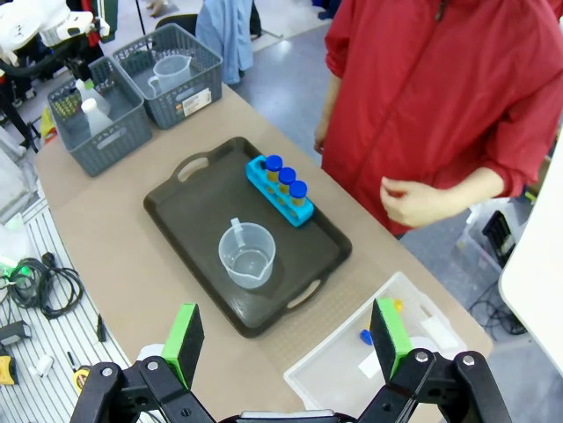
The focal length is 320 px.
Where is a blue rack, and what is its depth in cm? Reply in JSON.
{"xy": [297, 215], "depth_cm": 63.4}
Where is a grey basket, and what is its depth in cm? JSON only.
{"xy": [169, 107], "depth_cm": 72.8}
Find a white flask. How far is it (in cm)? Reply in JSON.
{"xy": [91, 92], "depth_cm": 71.3}
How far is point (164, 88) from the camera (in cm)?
75.5
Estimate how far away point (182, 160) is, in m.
0.750
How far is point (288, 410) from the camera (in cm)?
51.7
